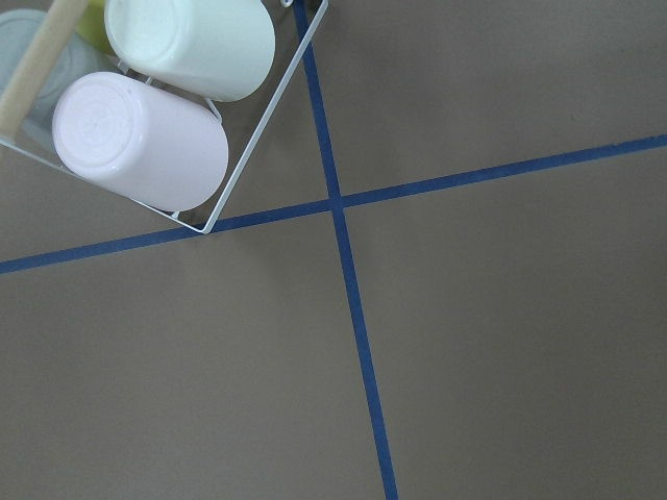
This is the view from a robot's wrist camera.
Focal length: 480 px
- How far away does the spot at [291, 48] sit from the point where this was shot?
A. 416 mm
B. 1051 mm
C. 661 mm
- A
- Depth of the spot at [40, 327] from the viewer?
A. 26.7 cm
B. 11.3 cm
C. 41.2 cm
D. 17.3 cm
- C
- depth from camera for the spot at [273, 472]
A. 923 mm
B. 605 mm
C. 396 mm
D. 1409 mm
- C
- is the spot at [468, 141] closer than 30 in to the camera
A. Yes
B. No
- A
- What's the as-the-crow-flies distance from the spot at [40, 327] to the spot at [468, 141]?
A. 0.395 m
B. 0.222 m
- A
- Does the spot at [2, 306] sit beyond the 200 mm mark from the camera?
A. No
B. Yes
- B
